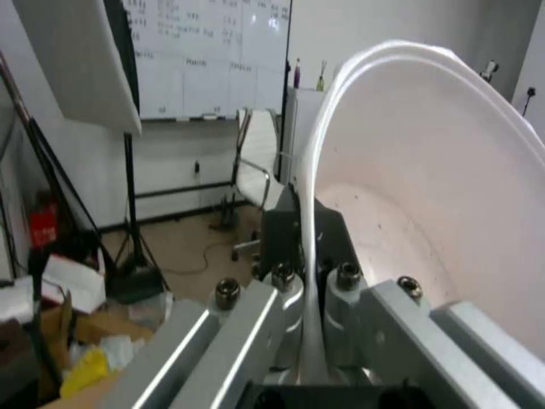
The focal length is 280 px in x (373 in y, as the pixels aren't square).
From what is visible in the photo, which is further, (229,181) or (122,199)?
(229,181)

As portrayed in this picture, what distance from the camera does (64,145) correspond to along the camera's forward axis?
2213 mm

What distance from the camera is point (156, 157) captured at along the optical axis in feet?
8.709

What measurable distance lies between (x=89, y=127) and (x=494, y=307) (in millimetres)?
2724

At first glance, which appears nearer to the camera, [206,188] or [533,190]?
[533,190]

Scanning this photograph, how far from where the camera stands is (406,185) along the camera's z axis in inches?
9.09

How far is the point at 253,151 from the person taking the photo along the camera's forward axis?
8.067 ft

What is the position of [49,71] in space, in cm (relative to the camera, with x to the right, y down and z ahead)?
(-106.9, -48.2, 130.8)

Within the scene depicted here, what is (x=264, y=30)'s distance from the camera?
2.800m

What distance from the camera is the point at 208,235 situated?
2762 mm

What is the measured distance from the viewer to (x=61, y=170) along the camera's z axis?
2.188m

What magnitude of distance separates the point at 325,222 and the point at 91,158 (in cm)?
274.5

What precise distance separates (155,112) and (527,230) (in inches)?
100.03

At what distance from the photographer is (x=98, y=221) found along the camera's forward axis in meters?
2.507

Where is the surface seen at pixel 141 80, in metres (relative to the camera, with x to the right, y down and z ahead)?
(-1.073, -0.764, 2.243)

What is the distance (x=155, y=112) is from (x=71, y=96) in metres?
1.020

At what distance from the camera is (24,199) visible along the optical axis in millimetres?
1982

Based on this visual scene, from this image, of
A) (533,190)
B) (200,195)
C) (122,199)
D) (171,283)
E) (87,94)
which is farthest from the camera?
(200,195)

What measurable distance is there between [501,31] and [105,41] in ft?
19.796

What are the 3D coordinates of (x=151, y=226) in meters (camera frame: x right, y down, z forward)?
(-1.208, 0.163, 2.749)

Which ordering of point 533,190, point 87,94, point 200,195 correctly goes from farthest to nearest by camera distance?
1. point 200,195
2. point 87,94
3. point 533,190

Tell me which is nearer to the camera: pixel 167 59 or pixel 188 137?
pixel 167 59

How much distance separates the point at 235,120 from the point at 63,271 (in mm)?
1947
